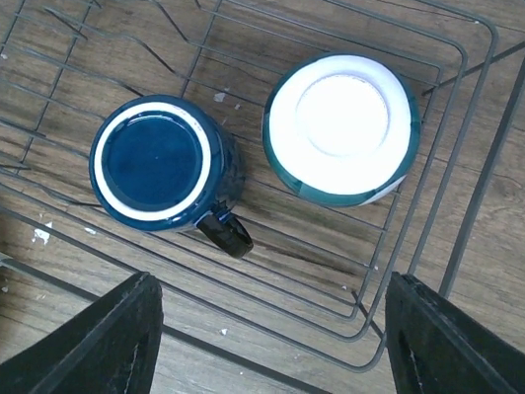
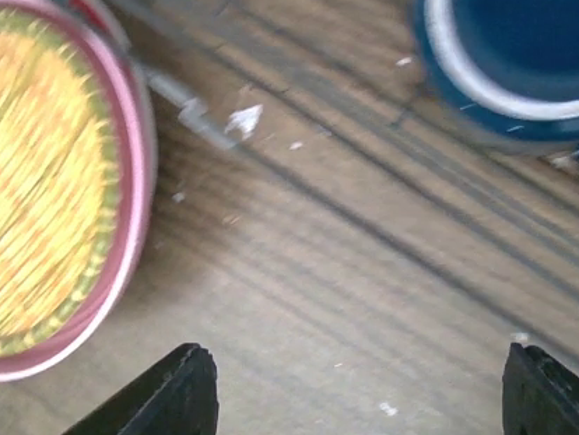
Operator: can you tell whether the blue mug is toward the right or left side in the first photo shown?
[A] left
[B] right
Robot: A
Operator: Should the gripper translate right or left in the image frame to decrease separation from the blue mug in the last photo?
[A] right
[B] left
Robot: A
